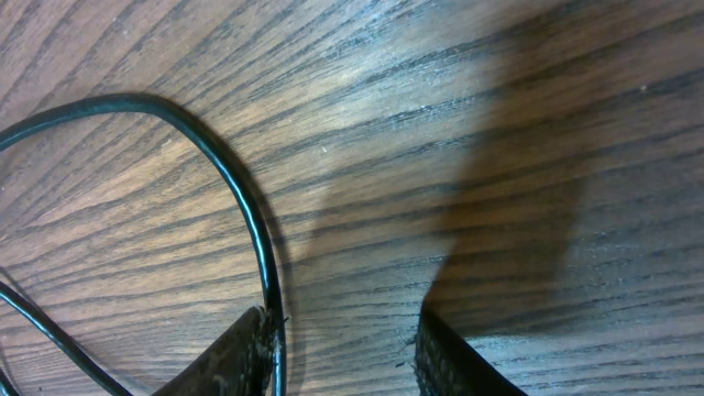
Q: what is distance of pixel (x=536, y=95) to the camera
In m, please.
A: 0.068 m
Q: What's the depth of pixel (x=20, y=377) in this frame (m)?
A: 0.206 m
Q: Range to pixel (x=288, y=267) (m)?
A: 0.106 m
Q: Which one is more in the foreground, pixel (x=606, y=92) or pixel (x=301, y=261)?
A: pixel (x=606, y=92)
